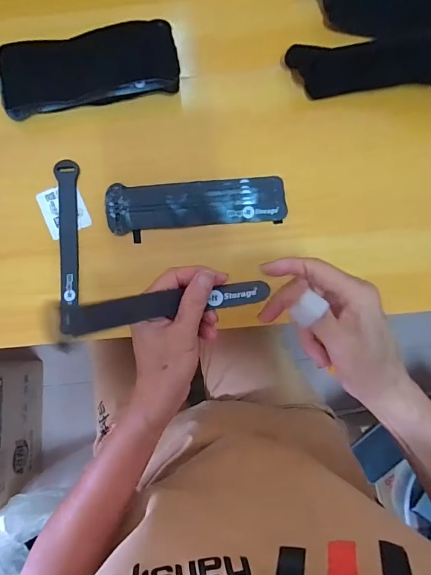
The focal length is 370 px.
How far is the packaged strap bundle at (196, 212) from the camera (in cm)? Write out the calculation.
Opposite edges: (106, 214), (286, 206)
True size ≈ 20.4 cm
Size in pixels = √((286 - 106)² + (214 - 206)²) = 180 px
Distance from the camera = focal length · true size / size in pixels = 370 · 20.4 / 180 = 41.9 cm
